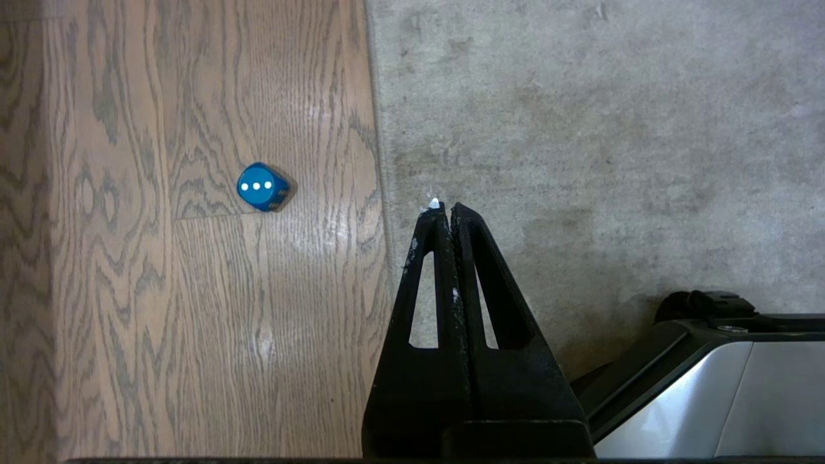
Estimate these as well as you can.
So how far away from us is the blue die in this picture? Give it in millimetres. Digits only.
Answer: 518
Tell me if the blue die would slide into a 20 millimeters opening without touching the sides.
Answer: no
